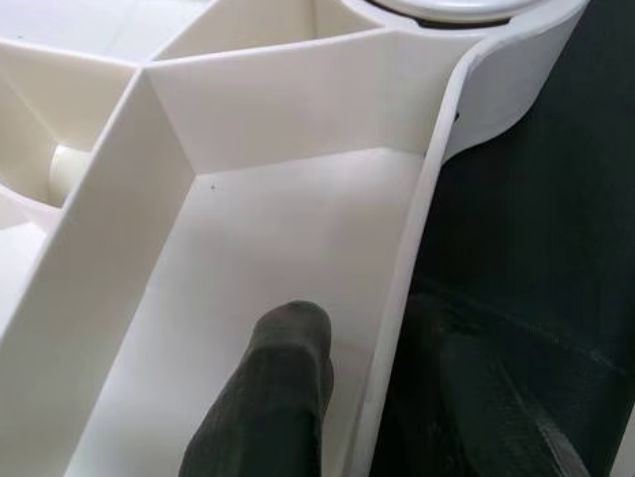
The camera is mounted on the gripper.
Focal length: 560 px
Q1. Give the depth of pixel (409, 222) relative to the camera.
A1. 8.6 centimeters

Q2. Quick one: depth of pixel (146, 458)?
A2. 11.4 centimeters

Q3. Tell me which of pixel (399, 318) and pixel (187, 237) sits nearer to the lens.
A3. pixel (399, 318)

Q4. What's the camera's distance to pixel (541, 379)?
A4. 11.3 centimeters

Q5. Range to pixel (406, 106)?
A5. 12.4 centimeters

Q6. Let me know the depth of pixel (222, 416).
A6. 6.7 centimeters

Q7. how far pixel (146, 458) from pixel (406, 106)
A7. 9.3 centimeters

